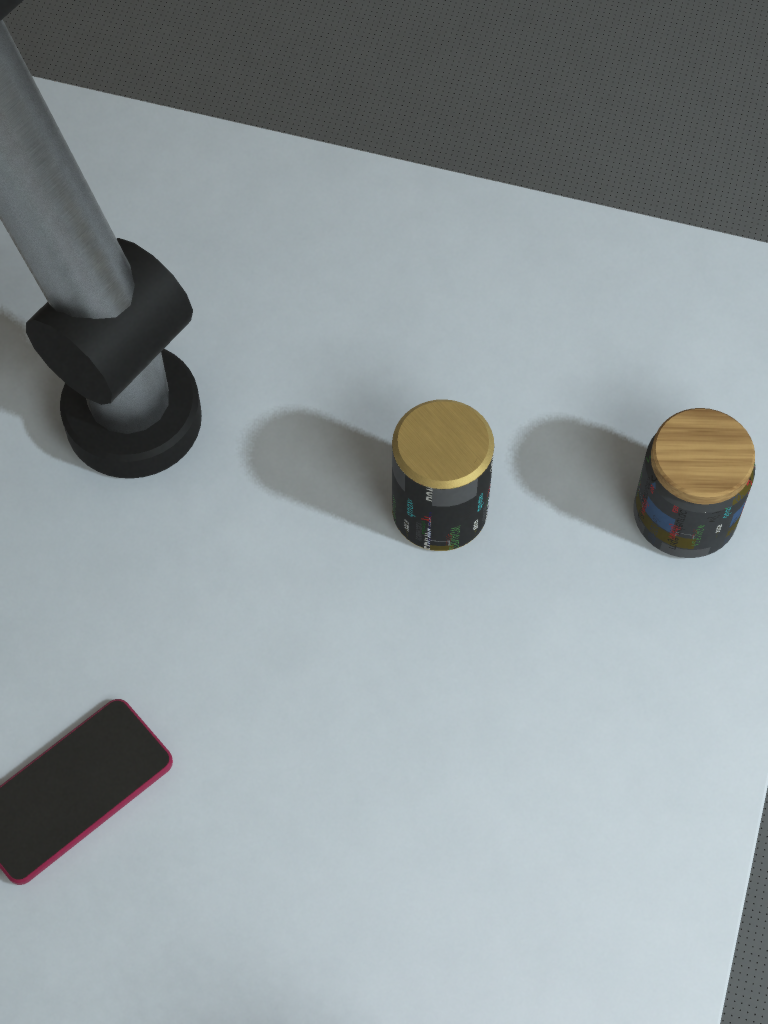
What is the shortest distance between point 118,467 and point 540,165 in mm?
1316

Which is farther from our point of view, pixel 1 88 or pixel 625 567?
pixel 625 567

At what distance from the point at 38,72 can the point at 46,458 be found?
136.8 cm

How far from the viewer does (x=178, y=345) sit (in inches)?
59.89

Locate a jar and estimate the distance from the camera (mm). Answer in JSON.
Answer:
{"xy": [694, 483], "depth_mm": 1347}

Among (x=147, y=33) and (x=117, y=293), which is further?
(x=147, y=33)

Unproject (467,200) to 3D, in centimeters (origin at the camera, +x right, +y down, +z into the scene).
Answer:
(7.1, -26.3, 158.6)

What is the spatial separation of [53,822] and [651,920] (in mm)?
426

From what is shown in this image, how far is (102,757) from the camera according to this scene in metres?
1.35

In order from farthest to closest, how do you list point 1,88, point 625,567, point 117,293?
point 625,567
point 117,293
point 1,88

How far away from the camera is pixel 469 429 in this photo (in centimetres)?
135.8

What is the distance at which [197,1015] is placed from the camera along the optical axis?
127.6 cm

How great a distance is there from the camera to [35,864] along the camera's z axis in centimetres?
131.6

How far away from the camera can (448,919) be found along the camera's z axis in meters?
1.30

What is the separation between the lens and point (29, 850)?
51.99 inches

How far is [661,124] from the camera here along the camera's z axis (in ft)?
8.66

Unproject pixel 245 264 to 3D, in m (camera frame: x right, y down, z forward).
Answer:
(-0.115, -0.205, 1.557)

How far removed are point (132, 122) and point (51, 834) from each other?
2.099 ft
